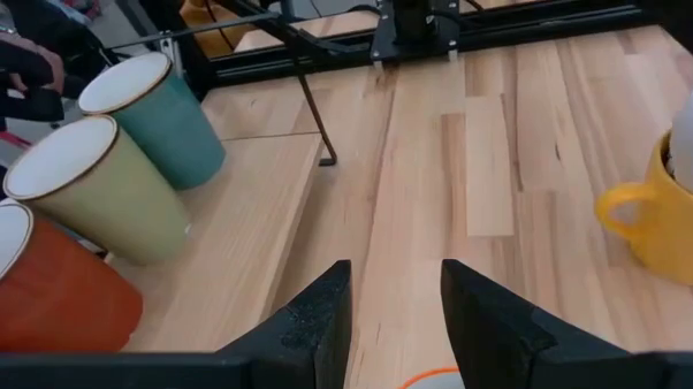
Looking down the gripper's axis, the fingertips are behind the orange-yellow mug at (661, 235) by 5in.
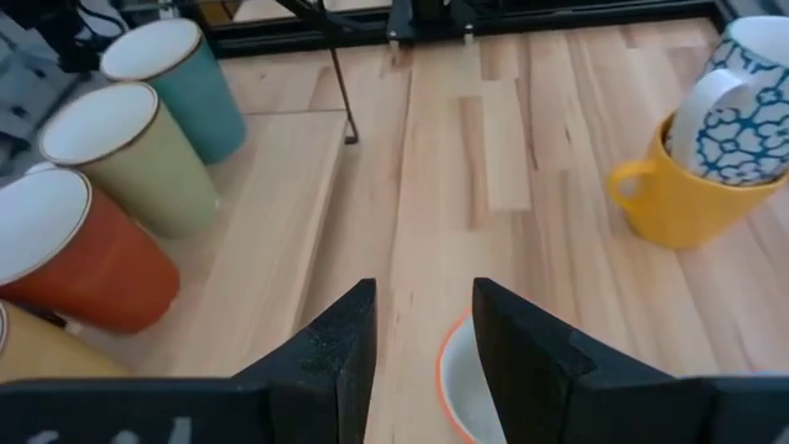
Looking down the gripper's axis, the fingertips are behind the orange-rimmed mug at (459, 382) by 6in.
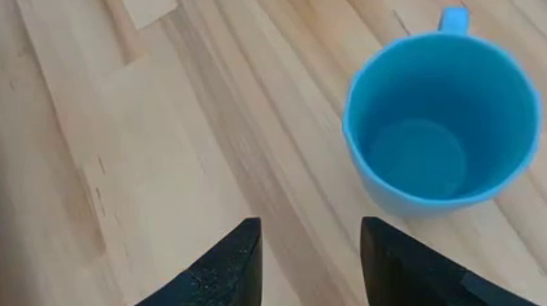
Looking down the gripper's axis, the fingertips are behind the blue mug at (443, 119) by 7in.
